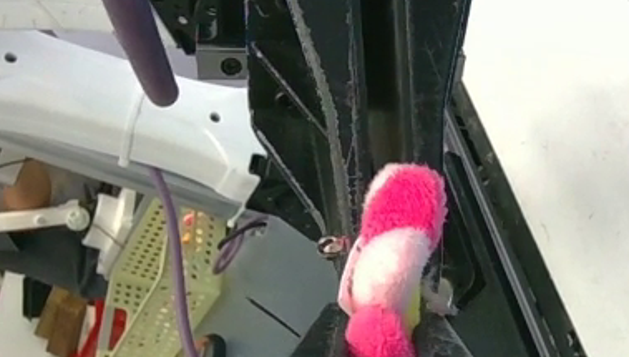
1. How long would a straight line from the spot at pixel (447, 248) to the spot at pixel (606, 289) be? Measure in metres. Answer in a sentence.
That's roughly 0.157 m.
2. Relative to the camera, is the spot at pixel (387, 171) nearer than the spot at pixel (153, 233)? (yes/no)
Yes
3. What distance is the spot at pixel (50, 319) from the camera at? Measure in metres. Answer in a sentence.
The depth is 2.695 m.
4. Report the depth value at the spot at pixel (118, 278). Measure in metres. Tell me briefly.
About 1.171 m.
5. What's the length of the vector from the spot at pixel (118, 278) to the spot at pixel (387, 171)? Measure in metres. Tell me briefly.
1.096 m
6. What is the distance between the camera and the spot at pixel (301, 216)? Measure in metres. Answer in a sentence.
That's 0.503 m.
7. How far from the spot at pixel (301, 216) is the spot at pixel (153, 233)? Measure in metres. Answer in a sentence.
It comes to 0.666 m.
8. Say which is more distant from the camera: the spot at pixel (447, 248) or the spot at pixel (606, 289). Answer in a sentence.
The spot at pixel (447, 248) is further.
